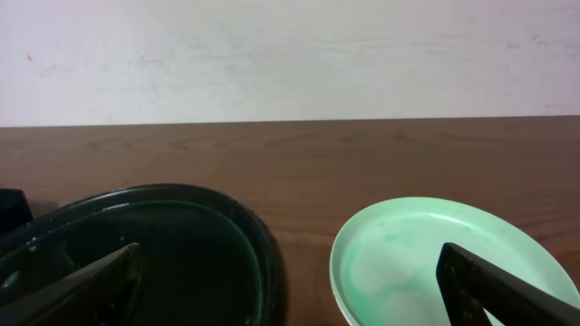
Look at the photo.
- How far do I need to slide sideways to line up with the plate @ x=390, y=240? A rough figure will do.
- Around 0.10m to the right.
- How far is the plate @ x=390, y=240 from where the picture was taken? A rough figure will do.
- Its depth is about 0.30m.
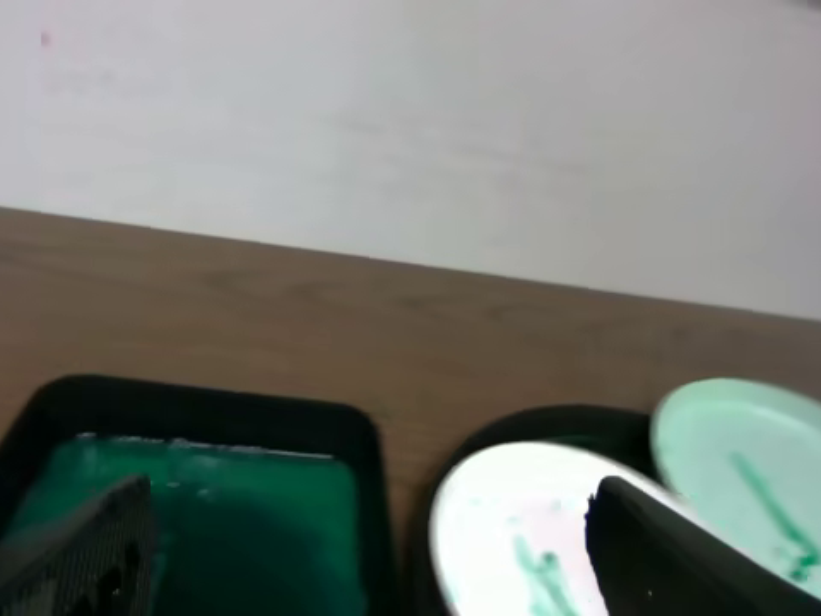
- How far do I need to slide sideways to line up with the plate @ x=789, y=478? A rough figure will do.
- Around 0.30m to the right.
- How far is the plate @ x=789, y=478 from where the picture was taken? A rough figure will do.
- Its depth is about 0.39m.
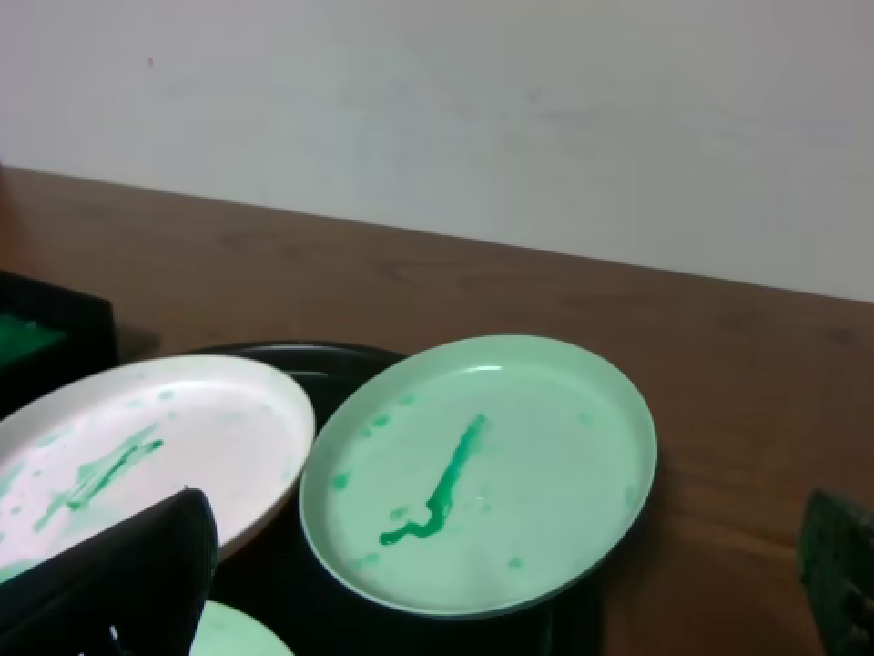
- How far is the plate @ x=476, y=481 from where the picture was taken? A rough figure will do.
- Its depth is about 0.31m.
